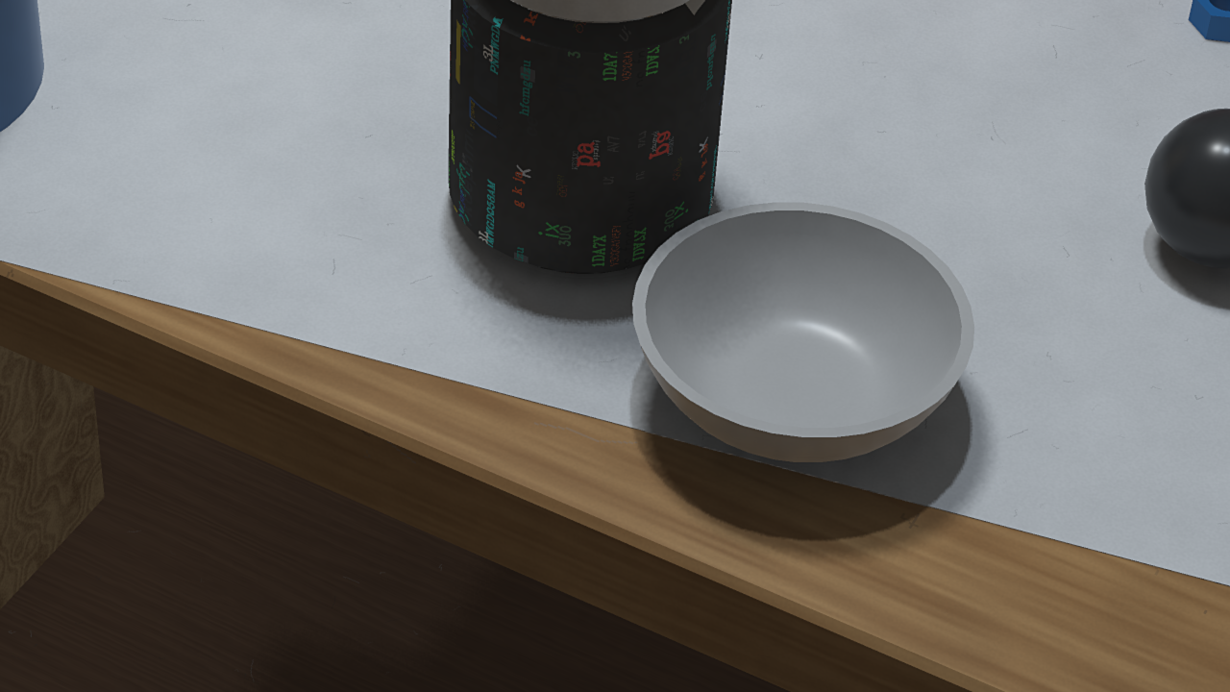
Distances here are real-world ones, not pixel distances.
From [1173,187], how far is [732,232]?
110 mm

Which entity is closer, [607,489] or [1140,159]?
[607,489]

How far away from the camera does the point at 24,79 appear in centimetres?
77.6

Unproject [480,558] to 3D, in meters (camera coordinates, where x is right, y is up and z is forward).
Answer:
(-0.080, -0.127, 1.802)

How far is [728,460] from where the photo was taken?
0.70m

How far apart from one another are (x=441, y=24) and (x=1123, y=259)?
19.5cm

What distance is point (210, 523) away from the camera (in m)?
1.81

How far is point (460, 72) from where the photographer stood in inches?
28.37

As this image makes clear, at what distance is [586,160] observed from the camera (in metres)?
0.71

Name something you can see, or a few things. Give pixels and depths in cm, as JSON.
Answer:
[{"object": "bowl", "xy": [801, 329], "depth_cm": 73.1}]

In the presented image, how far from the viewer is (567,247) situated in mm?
733

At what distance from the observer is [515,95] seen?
70.6 cm

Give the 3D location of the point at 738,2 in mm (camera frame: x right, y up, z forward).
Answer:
(34, 95, 830)

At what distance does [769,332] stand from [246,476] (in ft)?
3.76

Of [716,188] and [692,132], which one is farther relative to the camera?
[716,188]

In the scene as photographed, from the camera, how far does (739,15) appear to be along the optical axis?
0.83 metres

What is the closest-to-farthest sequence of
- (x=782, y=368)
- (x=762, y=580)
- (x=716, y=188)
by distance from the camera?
(x=762, y=580) < (x=782, y=368) < (x=716, y=188)

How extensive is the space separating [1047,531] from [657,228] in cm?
12.2
